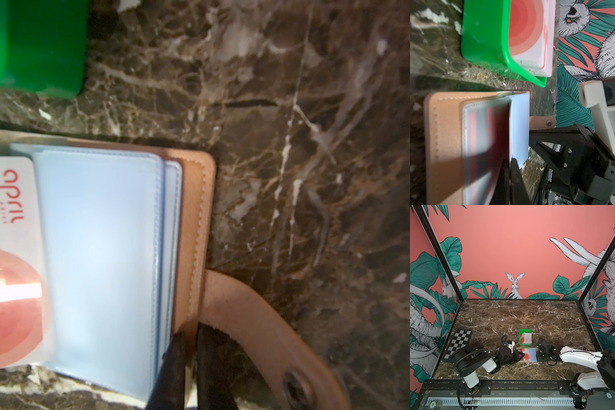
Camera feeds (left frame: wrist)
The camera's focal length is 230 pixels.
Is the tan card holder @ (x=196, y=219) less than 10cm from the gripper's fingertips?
Yes.

